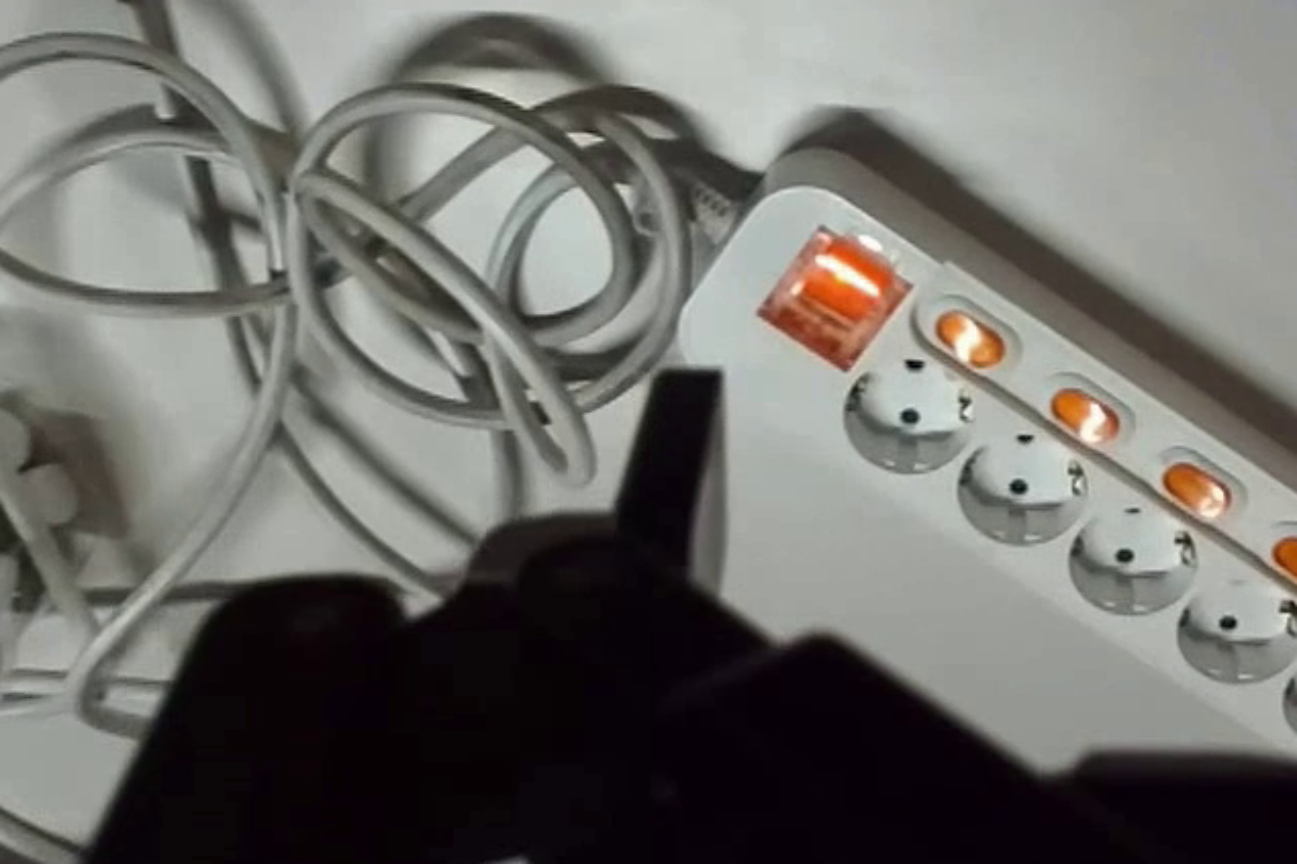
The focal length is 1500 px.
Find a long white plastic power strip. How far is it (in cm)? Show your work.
Location: (1014, 425)
Edges: (1075, 623), (1215, 402)
Apparent size = √((1215 - 1075)² + (623 - 402)²) = 262 px
Actual size ≈ 8.5 cm
Depth = focal length · actual size / apparent size = 1500 · 8.5 / 262 = 48.7 cm
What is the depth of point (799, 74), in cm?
45.6
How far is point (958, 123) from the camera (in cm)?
45.7
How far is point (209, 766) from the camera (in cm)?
9.1
